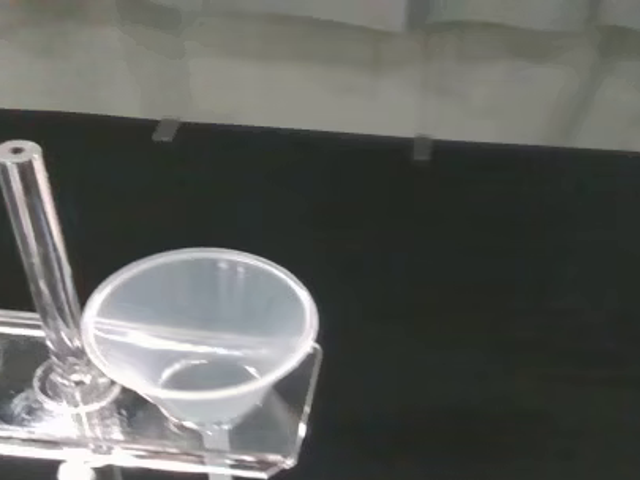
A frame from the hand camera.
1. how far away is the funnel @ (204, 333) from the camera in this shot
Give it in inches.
approximately 16.3 in
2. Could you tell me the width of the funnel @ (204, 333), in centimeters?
approximately 7.6 cm
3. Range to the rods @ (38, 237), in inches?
approximately 14.6 in
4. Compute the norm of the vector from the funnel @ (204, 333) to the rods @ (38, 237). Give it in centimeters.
approximately 7.6 cm
